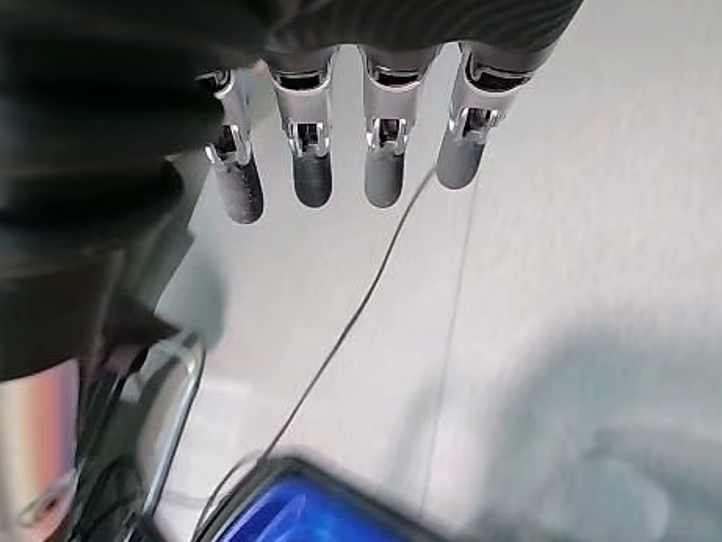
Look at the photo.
- For this image, determine the depth of the point at (324, 198).
[A] 32.4 centimeters
[B] 20.3 centimeters
- [B]
- For this image, determine the depth of the point at (462, 436).
[A] 128.7 centimeters
[B] 59.5 centimeters
[C] 278.3 centimeters
- [B]
- For this image, determine the depth of the point at (505, 83).
[A] 12.8 centimeters
[B] 6.6 centimeters
[C] 3.4 centimeters
[D] 1.8 centimeters
- [A]
- For this image, determine the depth of the point at (666, 252).
[A] 32.8 centimeters
[B] 86.4 centimeters
[C] 53.3 centimeters
[D] 20.2 centimeters
- [C]
- For this image, determine the depth of the point at (631, 116).
[A] 29.3 centimeters
[B] 63.0 centimeters
- [B]
- For this image, determine the depth of the point at (293, 10).
[A] 10.0 centimeters
[B] 6.8 centimeters
- [B]
- Roughly how far is the point at (293, 10) from the point at (462, 436) in the actual scene?
[A] 59.4 centimeters
[B] 29.4 centimeters
- [A]
- What's the z-distance of the point at (323, 158) from the camera?
[A] 32.9 centimeters
[B] 18.4 centimeters
[C] 58.8 centimeters
- [B]
